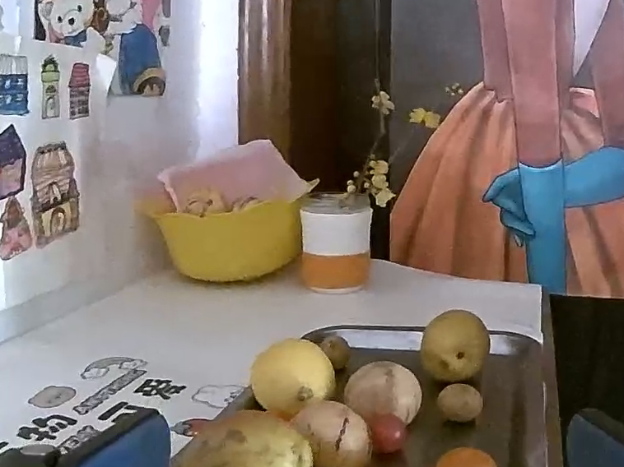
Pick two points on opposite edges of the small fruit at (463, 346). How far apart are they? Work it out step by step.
Physical span ≈ 5.0 cm
Edges: (421, 346), (489, 346)
Span in the image = 489 − 421 = 68 px
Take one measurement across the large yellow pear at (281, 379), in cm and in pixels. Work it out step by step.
Physical span ≈ 5.6 cm
Edges: (252, 392), (330, 359)
Span in the image = √((330 − 252)² + (392 − 359)²) = 85 px
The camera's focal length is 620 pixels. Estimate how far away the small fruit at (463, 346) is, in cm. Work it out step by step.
Depth = focal length × physical span ÷ span in the image = 620 × 5.0 ÷ 68 = 45.6 cm
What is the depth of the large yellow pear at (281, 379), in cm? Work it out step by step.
Depth = focal length × physical span ÷ span in the image = 620 × 5.6 ÷ 85 = 40.8 cm
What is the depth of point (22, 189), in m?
0.523
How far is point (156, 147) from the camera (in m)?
0.767
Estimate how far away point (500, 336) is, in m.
0.522
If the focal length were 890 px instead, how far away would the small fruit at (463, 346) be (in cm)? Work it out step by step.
Depth = focal length × physical span ÷ span in the image = 890 × 5.0 ÷ 68 = 65.4 cm
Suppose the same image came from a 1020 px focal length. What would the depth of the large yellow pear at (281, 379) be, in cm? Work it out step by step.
Depth = focal length × physical span ÷ span in the image = 1020 × 5.6 ÷ 85 = 67.2 cm
